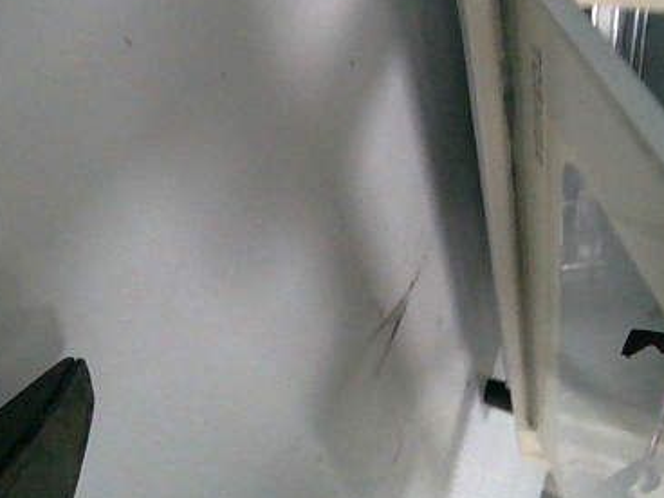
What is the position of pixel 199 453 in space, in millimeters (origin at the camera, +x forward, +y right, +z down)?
(149, -27, 42)

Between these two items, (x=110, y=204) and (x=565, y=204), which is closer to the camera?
(x=110, y=204)

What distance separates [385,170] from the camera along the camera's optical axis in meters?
0.213

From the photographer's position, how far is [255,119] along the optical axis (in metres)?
0.143

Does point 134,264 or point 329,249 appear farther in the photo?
point 329,249

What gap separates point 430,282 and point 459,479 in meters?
0.168

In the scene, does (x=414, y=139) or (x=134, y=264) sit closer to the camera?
(x=134, y=264)

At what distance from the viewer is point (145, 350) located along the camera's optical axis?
0.411 feet

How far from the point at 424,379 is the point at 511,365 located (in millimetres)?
46

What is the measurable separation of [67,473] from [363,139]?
12.4 cm

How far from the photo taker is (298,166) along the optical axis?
164 mm

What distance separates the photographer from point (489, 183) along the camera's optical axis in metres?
0.218

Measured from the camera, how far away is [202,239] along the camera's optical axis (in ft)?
0.441

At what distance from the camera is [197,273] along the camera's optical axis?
0.443ft

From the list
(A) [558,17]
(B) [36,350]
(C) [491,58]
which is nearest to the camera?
(B) [36,350]

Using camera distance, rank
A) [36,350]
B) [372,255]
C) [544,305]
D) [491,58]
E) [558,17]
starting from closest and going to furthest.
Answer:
[36,350], [558,17], [491,58], [372,255], [544,305]

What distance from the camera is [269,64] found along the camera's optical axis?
14.3cm

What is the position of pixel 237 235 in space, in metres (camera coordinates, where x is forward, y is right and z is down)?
(0.145, -0.019, -0.003)

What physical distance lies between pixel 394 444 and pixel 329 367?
0.089 meters

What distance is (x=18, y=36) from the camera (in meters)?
0.089

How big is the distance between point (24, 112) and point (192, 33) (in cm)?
3.7

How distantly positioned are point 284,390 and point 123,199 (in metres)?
0.083

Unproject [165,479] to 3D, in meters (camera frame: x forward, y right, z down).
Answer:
(0.139, -0.032, 0.044)
